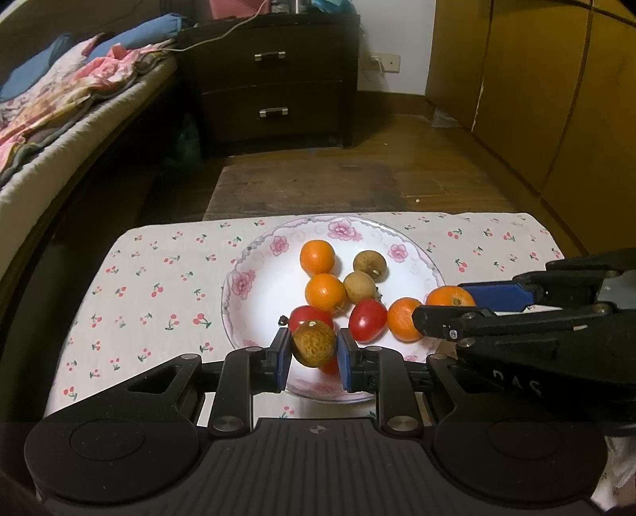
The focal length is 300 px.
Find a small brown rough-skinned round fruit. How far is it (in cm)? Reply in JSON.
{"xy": [314, 339], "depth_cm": 14.5}
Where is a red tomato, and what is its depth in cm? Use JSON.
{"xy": [367, 321], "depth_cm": 22.1}
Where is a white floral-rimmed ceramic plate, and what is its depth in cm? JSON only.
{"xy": [263, 287], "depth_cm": 26.3}
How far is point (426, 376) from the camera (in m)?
0.091
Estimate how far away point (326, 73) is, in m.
0.794
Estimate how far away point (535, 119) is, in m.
0.603
